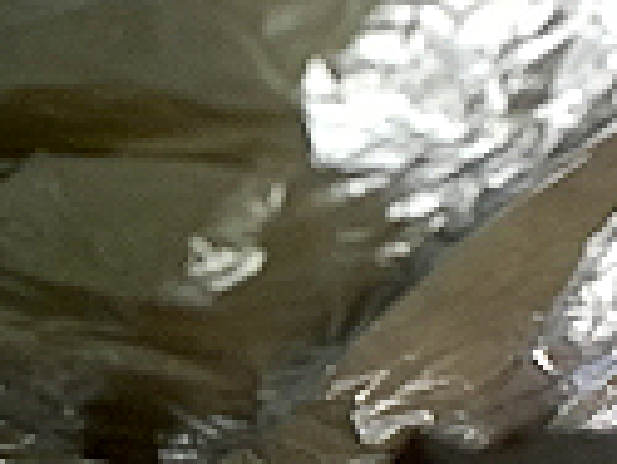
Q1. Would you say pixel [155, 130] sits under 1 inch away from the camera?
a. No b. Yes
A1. a

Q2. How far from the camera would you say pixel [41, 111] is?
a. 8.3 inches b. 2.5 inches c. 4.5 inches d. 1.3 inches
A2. b

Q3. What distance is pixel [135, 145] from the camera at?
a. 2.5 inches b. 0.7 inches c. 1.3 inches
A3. a

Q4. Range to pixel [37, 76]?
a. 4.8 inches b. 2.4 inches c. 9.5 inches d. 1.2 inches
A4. b

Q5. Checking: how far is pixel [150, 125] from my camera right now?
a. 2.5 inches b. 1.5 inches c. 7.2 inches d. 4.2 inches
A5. a

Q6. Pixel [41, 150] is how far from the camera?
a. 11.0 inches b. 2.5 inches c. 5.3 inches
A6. b

